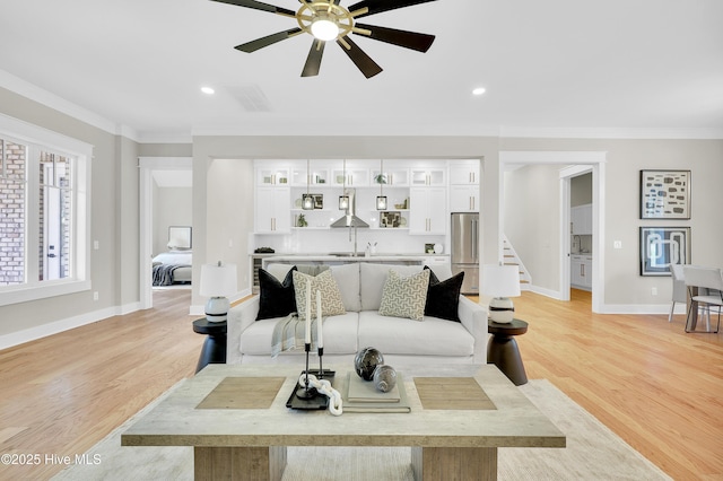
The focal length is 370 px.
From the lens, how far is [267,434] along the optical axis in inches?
52.2

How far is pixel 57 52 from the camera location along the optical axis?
11.1 feet

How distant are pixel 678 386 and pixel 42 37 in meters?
6.04

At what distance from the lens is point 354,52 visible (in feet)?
7.60

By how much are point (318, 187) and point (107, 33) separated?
498cm

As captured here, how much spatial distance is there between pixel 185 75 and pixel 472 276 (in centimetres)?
608

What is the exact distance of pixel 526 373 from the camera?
3246 millimetres

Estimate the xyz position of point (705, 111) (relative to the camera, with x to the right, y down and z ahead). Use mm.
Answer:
(4584, -1724, 4871)

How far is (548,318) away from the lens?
5332mm

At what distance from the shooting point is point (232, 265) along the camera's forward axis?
302 cm

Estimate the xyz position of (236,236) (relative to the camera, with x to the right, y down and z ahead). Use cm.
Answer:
(-235, -7, 688)

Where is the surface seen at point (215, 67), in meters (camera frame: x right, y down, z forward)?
(-1.48, -1.75, 3.70)

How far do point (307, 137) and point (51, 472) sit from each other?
460 cm

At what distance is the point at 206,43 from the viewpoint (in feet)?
10.6

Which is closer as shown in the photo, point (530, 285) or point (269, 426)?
point (269, 426)

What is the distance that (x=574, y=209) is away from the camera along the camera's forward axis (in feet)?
30.8

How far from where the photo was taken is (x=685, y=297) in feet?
16.1

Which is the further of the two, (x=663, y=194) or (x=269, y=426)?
(x=663, y=194)

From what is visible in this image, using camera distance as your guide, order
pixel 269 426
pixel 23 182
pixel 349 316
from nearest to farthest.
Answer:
1. pixel 269 426
2. pixel 349 316
3. pixel 23 182

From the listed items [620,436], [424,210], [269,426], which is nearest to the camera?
[269,426]

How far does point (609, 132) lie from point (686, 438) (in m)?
4.88

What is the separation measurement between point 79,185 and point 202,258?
1819 millimetres

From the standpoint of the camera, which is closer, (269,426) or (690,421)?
(269,426)
